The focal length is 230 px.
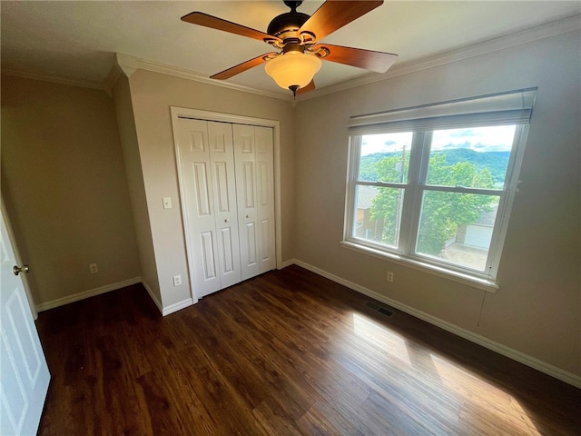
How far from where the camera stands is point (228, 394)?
1.55m

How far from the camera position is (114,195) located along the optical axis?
106 inches

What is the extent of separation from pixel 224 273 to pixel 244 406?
5.03 ft

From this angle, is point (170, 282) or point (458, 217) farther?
point (170, 282)

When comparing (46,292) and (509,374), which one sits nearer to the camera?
(509,374)

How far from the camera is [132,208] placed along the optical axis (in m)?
2.77

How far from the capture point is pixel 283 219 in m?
3.29

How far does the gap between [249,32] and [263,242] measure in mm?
2446

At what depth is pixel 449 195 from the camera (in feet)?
6.57

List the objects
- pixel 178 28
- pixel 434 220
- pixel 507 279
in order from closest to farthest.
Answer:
pixel 178 28
pixel 507 279
pixel 434 220

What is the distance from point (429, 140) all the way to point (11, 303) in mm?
3111

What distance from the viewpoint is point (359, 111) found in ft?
7.94

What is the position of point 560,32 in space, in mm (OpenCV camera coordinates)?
(1656, -1138, 1415)

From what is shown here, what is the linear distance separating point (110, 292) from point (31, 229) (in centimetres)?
101

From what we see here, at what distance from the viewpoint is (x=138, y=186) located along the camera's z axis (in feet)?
7.41

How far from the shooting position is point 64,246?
2.48 meters

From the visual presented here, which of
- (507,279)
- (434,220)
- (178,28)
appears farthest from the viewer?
(434,220)

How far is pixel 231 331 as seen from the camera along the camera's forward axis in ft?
6.98

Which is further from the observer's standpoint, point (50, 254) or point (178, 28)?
point (50, 254)

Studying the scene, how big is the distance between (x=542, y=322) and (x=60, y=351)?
12.3 feet

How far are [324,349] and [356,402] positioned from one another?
1.52 feet

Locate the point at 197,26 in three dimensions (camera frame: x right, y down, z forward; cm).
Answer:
(-58, -119, 143)

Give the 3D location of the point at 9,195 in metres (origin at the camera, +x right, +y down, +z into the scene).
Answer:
(-2.61, -0.21, 2.14)
